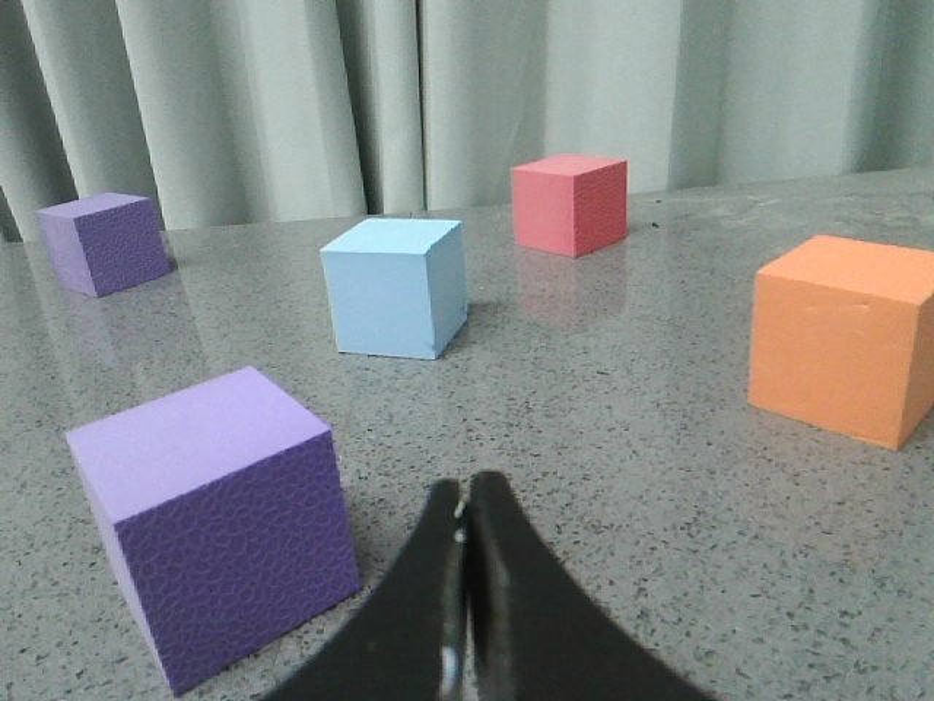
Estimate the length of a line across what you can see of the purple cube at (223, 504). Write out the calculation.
Real size ≈ 8.3 cm
Edge pixels: (182, 390), (271, 639)
Size in the image = √((271 - 182)² + (639 - 390)²) = 264 px
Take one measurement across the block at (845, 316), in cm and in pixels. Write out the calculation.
Real size ≈ 8.4 cm
Edge pixels: (837, 432), (852, 239)
Size in the image = √((852 - 837)² + (432 - 239)²) = 194 px
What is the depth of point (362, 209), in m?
0.705
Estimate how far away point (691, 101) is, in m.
0.662
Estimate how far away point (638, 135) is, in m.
0.670
